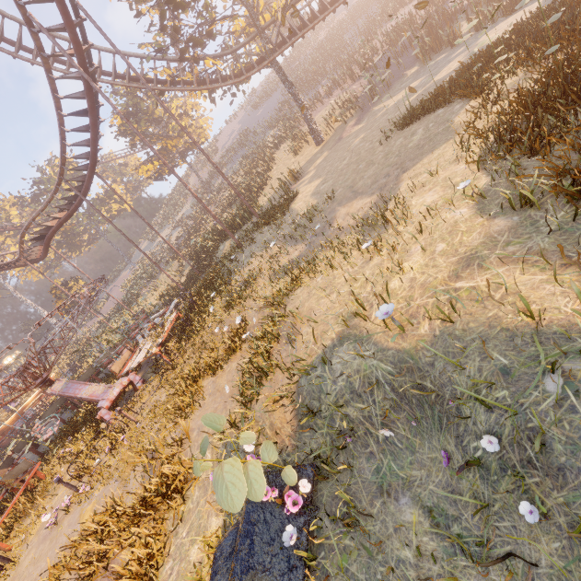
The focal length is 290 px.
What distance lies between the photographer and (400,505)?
3225 mm

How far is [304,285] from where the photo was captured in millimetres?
6987

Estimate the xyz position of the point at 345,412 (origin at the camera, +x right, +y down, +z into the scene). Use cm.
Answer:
(74, 163, 392)

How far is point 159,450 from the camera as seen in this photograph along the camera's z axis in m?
6.51

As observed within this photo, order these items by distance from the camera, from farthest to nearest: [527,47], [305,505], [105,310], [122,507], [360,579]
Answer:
[105,310] → [527,47] → [122,507] → [305,505] → [360,579]

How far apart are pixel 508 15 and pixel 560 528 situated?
63.8 ft

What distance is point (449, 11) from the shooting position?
19.9 m

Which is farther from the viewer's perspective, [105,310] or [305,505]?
[105,310]

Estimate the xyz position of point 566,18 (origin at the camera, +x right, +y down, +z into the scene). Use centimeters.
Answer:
(625, -615, 663)

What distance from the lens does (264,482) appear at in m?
3.11

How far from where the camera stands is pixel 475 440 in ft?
8.64

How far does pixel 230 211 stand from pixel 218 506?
30237 millimetres

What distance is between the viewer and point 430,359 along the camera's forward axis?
122 inches

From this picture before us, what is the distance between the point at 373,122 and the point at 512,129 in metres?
13.4

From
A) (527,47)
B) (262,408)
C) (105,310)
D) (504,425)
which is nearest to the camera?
(504,425)

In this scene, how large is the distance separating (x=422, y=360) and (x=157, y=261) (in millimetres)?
43435

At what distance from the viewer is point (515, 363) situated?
243 centimetres

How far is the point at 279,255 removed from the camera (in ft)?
38.2

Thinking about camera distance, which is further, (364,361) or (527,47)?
(527,47)

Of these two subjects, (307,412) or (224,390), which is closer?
(307,412)

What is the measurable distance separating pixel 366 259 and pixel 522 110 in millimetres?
3727

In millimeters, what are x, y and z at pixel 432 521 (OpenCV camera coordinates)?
(1417, 2308, 2941)

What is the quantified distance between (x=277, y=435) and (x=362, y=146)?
13.2m
